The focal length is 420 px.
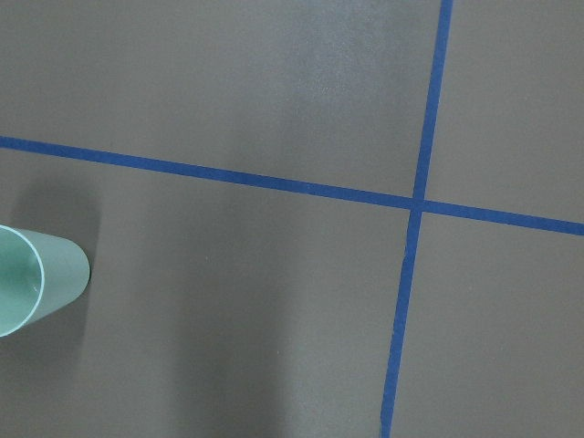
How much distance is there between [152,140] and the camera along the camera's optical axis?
0.37 m

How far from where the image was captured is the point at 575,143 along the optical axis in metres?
0.36

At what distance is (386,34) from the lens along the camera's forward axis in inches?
14.32

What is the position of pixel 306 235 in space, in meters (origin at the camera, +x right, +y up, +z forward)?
(0.012, -0.016, 0.359)

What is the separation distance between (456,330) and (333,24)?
0.28 m

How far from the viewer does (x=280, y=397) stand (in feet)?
1.16

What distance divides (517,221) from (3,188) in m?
0.45

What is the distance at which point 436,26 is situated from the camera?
0.36 m

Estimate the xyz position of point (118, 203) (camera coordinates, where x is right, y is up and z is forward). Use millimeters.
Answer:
(-151, 12, 364)

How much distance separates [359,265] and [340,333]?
0.06 m

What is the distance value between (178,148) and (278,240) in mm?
118

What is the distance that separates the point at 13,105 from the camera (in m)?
0.37

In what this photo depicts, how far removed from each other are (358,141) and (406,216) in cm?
7.6

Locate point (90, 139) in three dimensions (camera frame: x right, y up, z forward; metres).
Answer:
(-0.176, 0.068, 0.367)

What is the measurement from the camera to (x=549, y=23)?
1.181ft

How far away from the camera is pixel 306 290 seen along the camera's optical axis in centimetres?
35.7

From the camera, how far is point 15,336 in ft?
1.19

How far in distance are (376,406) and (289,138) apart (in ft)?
0.78
